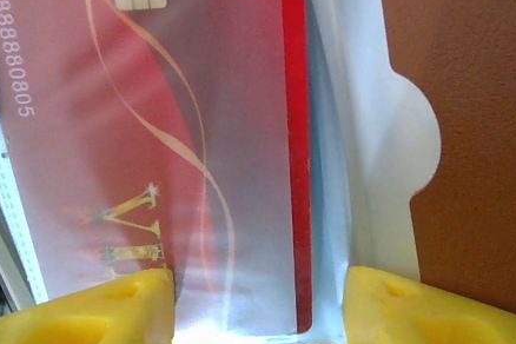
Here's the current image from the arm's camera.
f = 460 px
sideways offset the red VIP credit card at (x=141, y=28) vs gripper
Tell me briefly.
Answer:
About 1.9 cm left, I think.
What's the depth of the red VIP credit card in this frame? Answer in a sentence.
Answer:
It's 7.2 cm away.
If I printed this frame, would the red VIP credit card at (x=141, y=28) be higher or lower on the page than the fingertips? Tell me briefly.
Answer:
In the frame, the red VIP credit card at (x=141, y=28) appears higher than the fingertips.
